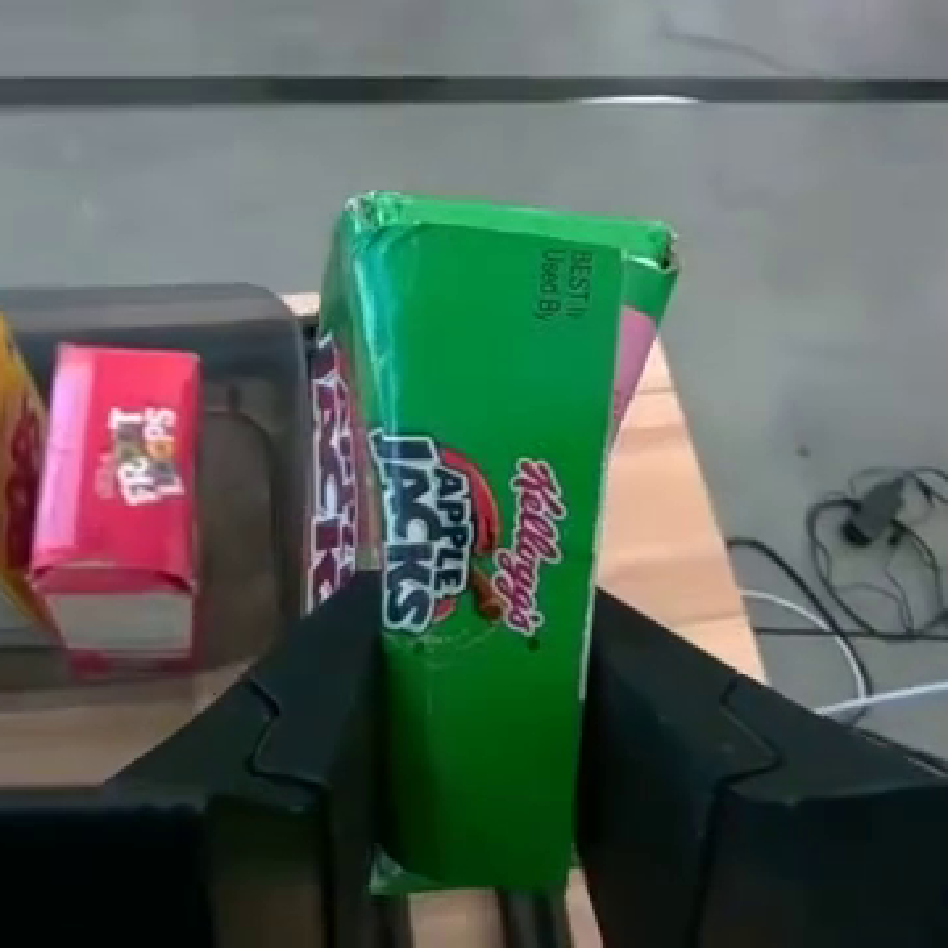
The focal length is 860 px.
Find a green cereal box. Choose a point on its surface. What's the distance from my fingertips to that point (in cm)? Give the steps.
Where the fingertips would meet: at (481, 613), depth ≈ 10.9 cm
Green cereal box: at (470, 304), depth ≈ 8.2 cm
Forward = object depth - fingertip depth = 8.2 - 10.9 = -2.7 cm
Right of the fingertips ≈ -0.4 cm
Down from the fingertips ≈ -3.4 cm
Total distance = √(forward² + right² + down²) = √((-2.7)² + (-0.4)² + (-3.4)²) = 4.4 cm
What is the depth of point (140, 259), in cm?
143.9
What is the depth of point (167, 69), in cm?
163.4
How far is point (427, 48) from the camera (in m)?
1.748
